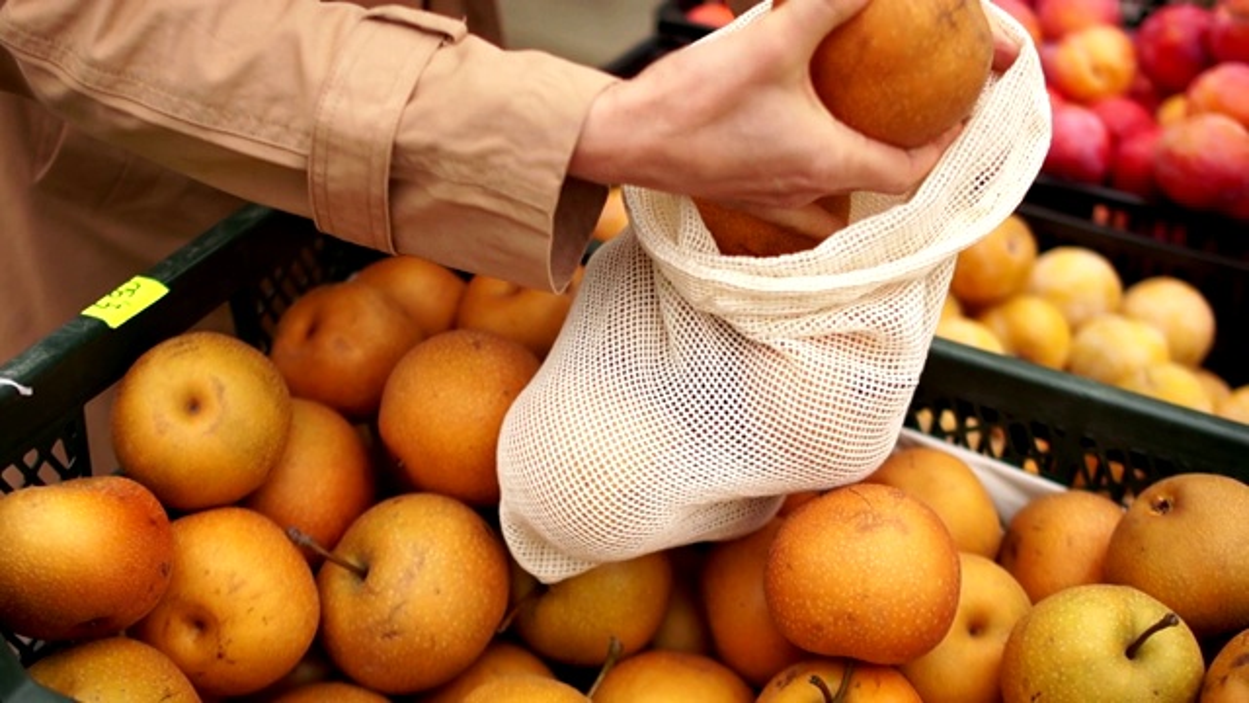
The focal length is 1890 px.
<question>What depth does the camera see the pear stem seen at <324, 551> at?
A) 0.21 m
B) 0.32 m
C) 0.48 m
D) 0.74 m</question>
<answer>D) 0.74 m</answer>
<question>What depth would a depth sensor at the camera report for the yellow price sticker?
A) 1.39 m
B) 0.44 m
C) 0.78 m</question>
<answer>C) 0.78 m</answer>
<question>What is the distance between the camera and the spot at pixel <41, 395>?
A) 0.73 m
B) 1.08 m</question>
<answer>A) 0.73 m</answer>
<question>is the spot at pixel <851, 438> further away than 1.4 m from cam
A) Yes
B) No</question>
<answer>B) No</answer>
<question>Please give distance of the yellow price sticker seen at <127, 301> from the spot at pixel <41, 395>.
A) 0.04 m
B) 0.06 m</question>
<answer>B) 0.06 m</answer>
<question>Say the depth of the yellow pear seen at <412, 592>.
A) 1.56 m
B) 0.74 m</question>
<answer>B) 0.74 m</answer>
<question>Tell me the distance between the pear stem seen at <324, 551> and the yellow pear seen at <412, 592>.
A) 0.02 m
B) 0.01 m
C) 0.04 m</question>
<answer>C) 0.04 m</answer>
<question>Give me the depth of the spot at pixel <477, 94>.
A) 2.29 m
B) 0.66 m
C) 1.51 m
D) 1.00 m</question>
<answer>B) 0.66 m</answer>
